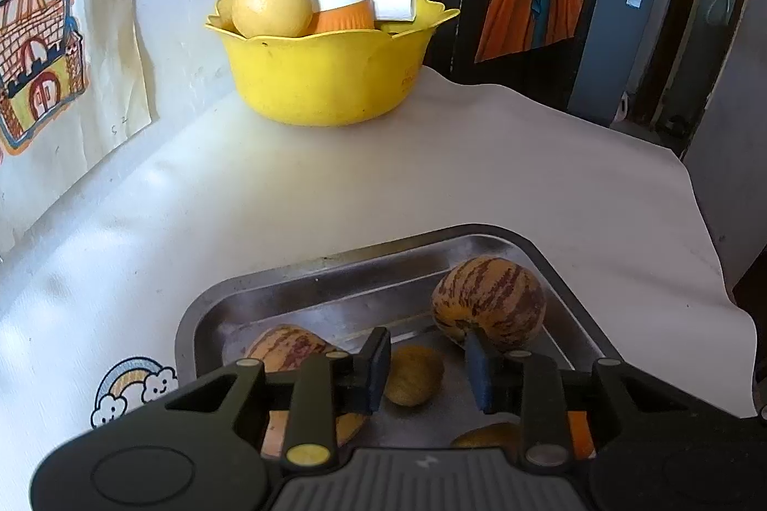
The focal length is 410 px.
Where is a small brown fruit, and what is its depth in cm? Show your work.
Position in the image: (414, 376)
Opposite edges: (409, 409), (421, 344)
Size in the image = sqrt((421 - 409)^2 + (409 - 344)^2) = 66 px
Physical size: about 2.9 cm
Distance from the camera = focal length * physical size / size in the image = 410 * 2.9 / 66 = 18.0 cm
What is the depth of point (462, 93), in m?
0.410
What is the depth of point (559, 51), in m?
1.058
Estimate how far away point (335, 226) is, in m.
0.251
